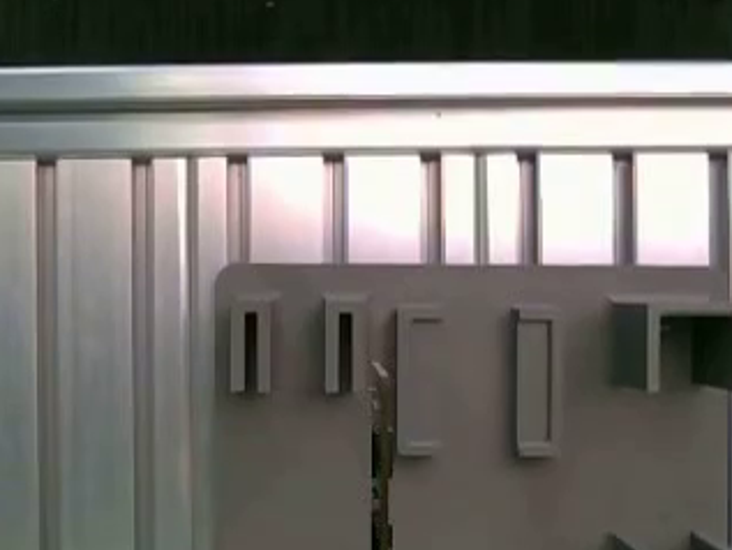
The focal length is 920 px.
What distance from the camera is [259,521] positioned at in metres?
0.364

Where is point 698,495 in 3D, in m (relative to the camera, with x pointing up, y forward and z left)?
(-0.089, 0.373, -0.133)

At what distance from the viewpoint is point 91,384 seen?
1.205ft

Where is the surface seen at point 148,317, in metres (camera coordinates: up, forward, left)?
(-0.017, 0.369, 0.088)

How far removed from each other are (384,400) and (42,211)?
16.0cm

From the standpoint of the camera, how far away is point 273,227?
0.372 m

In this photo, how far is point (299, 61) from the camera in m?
1.181

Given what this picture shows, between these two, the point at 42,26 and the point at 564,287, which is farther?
the point at 42,26

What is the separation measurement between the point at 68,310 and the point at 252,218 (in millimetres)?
84

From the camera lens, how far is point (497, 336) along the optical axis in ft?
1.210

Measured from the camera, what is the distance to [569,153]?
0.380 m

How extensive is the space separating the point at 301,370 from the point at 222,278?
49 millimetres

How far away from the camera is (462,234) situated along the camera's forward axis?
0.376 metres

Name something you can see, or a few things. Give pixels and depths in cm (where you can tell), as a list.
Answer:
- ram (384, 488)
- grey tray (472, 521): 36.8 cm

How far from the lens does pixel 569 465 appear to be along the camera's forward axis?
370 millimetres

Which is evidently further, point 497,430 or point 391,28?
point 391,28

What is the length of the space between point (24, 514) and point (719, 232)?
30.7cm

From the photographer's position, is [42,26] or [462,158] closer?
[462,158]
